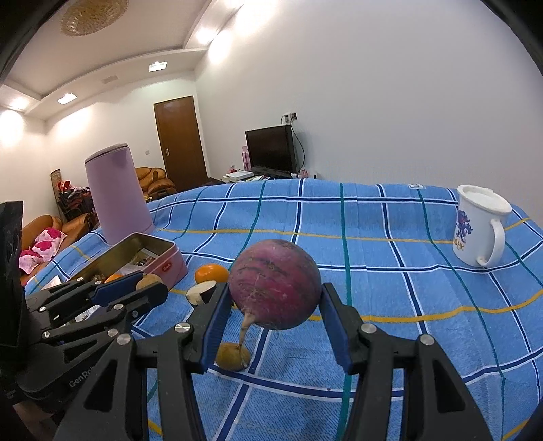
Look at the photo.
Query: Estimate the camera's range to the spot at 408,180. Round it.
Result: It's 108 cm away.
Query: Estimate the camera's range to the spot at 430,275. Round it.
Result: It's 20 cm away.
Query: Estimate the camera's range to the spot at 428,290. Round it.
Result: It's 18 cm away.
